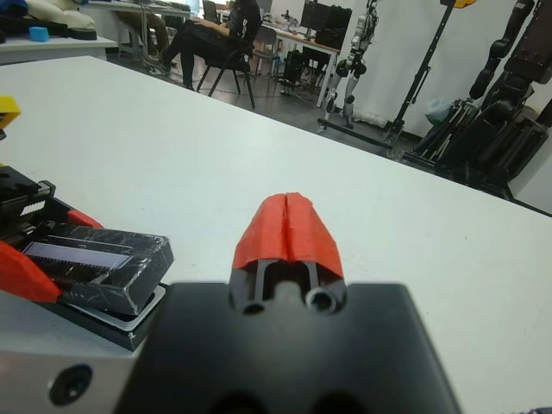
Operator: what is distance of pixel (193, 212) to the camera
a) 4.0 cm
b) 15.7 cm
c) 31.4 cm
d) 7.9 cm
Robot: c
Operator: Measure pixel (16, 280) to pixel (536, 219), straight line.
a) 74.7 cm
b) 154.9 cm
c) 36.0 cm
Robot: a
Operator: Quick one: depth of pixel (536, 219)?
a) 50.0 cm
b) 14.3 cm
c) 26.8 cm
Robot: a
Operator: Need depth of pixel (260, 172) from the camera.
a) 41.4 cm
b) 61.4 cm
Robot: a
Operator: From the camera's point of view, is pixel (16, 280) or pixel (484, 44) farther away?
a) pixel (16, 280)
b) pixel (484, 44)
Robot: b
Operator: From the viewpoint of this shot, is pixel (480, 284) under 20 cm away?
a) Yes
b) No
Robot: b
